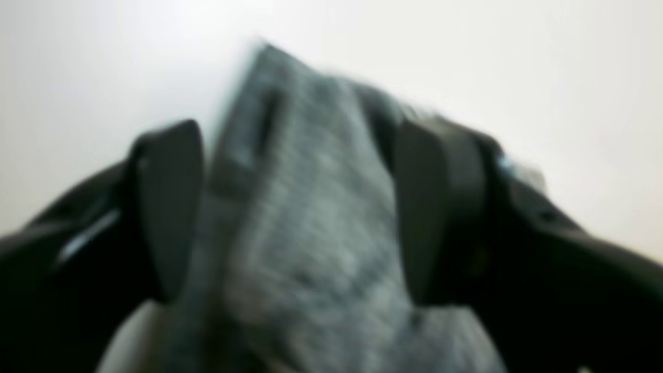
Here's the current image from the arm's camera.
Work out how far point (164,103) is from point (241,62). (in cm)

I get 4.4 centimetres.

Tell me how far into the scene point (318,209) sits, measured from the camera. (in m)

Roughly 0.216 metres.

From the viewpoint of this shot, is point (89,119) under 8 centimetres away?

no

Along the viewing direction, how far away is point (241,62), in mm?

Close to 212 millimetres.

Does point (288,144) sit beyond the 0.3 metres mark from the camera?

no

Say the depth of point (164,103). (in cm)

Somewhere near 19.1 centimetres.

